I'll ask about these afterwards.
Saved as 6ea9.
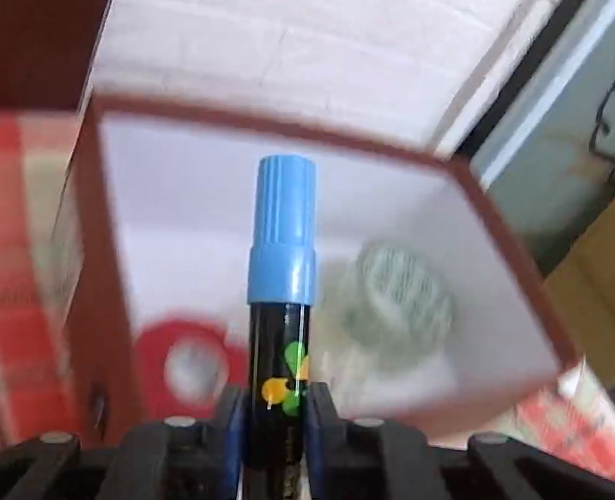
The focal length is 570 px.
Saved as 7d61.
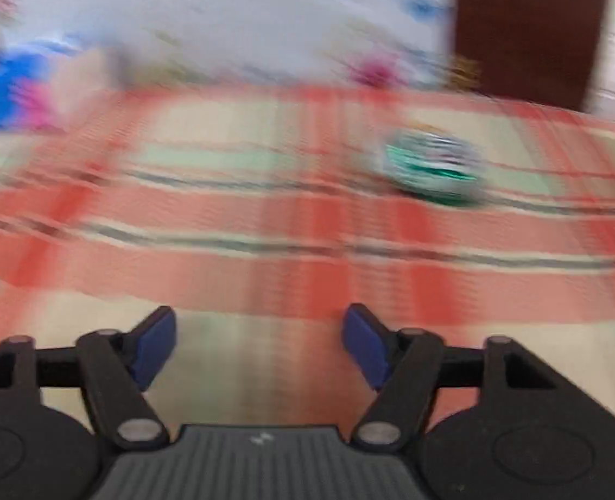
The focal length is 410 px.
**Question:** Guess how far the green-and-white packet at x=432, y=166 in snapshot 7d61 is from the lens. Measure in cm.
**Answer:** 22.3 centimeters.

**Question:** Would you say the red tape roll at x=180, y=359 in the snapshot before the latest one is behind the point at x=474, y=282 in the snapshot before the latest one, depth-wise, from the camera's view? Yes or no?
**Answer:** No.

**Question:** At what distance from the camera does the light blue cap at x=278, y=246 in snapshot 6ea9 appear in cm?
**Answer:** 12.6 centimeters.

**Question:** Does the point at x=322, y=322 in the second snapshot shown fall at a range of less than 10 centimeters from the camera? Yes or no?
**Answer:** No.

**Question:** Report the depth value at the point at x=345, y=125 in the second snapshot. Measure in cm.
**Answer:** 29.0 centimeters.

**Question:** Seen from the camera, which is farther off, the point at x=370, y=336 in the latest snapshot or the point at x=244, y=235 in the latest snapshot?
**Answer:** The point at x=244, y=235 in the latest snapshot.

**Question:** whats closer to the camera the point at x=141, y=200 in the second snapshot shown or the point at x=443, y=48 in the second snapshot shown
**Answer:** The point at x=141, y=200 in the second snapshot shown.

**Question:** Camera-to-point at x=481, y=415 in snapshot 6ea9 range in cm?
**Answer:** 31.5 centimeters.

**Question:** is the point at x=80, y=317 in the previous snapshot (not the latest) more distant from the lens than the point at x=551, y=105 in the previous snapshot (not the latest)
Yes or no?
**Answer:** No.

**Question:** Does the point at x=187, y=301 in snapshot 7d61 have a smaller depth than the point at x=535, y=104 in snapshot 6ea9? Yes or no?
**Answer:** Yes.

